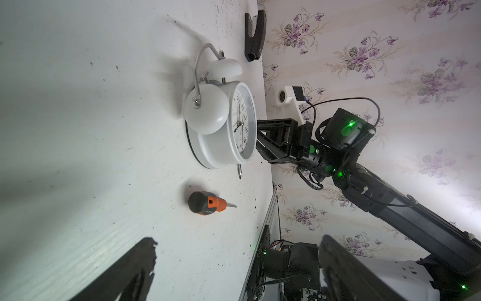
How far must the end effector move forward until its tips are level with the alarm in cm?
Approximately 9.8 cm
Homework: given the wrist camera view, must the robot's hand move up or down to point directly at the alarm?
Up
sideways move needed to align with the alarm in cm?
1.7 cm to the left
